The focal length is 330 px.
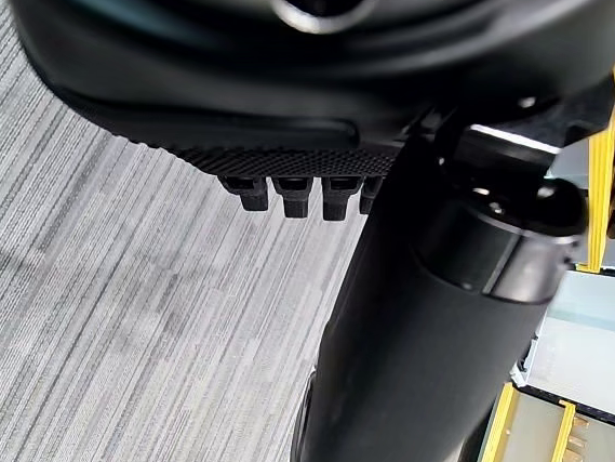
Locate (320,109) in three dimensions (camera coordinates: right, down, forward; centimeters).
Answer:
(0.2, -2.1, 5.9)

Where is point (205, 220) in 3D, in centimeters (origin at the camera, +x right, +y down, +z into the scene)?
(-21.6, -2.2, 71.4)

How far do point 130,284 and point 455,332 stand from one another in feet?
2.206

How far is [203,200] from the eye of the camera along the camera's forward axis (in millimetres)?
702

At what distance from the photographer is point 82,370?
0.595 metres

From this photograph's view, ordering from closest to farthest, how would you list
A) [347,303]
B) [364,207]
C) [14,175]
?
[347,303]
[364,207]
[14,175]

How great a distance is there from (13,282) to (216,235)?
0.339 m

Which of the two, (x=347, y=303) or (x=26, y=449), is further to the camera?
(x=26, y=449)

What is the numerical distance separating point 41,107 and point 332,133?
0.607 metres

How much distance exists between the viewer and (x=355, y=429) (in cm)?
9.2

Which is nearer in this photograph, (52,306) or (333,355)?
(333,355)

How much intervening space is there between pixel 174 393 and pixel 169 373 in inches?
2.14

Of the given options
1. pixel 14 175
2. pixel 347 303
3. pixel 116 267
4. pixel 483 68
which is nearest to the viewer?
pixel 483 68

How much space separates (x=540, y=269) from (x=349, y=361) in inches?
2.01

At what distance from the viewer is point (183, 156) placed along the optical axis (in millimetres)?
94

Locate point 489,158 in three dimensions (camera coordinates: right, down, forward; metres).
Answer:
(0.034, -0.013, 0.060)

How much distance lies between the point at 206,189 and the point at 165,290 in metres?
0.222

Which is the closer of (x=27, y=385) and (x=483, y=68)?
(x=483, y=68)

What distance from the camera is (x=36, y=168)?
50.7 cm

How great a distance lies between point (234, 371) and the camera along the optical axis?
84.5cm

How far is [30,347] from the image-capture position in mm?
536

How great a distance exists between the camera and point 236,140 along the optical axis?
0.071 m

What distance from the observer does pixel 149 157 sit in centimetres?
61.2
